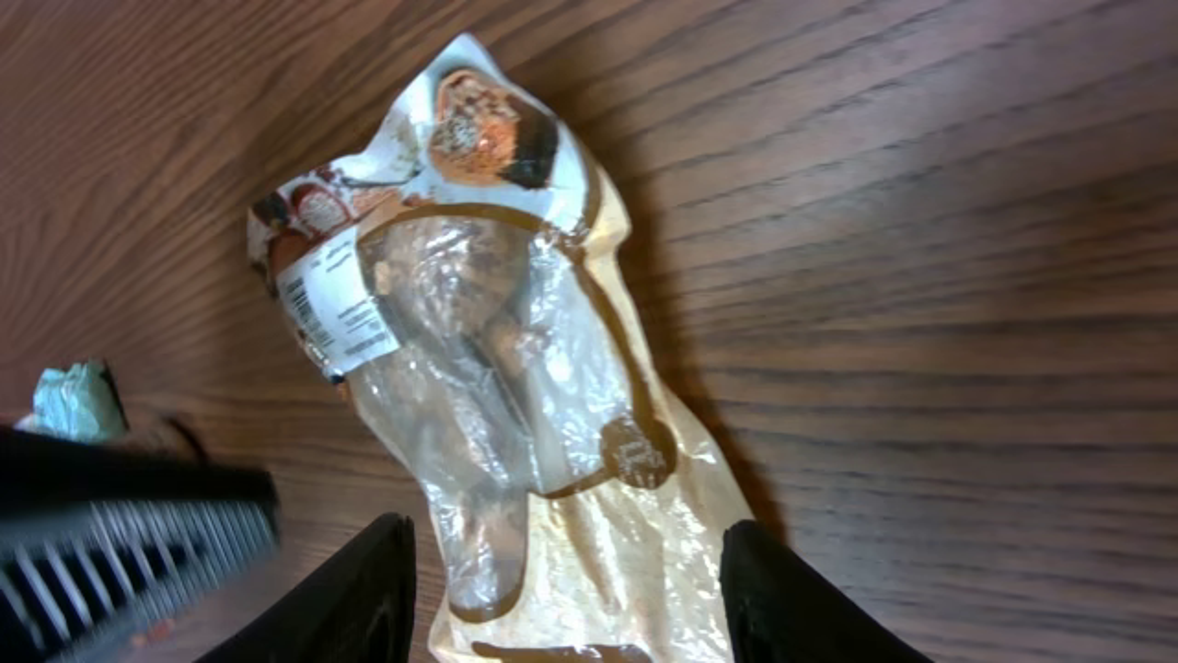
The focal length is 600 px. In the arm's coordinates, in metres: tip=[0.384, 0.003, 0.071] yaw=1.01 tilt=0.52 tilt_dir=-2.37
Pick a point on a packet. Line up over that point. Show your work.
Packet: at (435, 245)
Where the gripper would land: (728, 380)
Gap right in the image ≈ -0.076 m
Gap up in the image ≈ 0.034 m
Image right, in the arm's axes = (cos(yaw), sin(yaw)) = (cos(1.01), sin(1.01)) = (0.532, 0.847)
Image up, in the arm's axes = (-sin(yaw), cos(yaw)) = (-0.847, 0.532)
Move = gap right × image right + gap up × image up = -0.076 × (0.532, 0.847) + 0.034 × (-0.847, 0.532) = (-0.069, -0.046) m
New position = tip + move = (0.384, 0.003) + (-0.069, -0.046) = (0.315, -0.043) m
Length of the move = √((-0.069)² + (-0.046)²) = 0.083 m
Lined up already (within 0.02 m)? 0.083 ≥ 0.02, so no
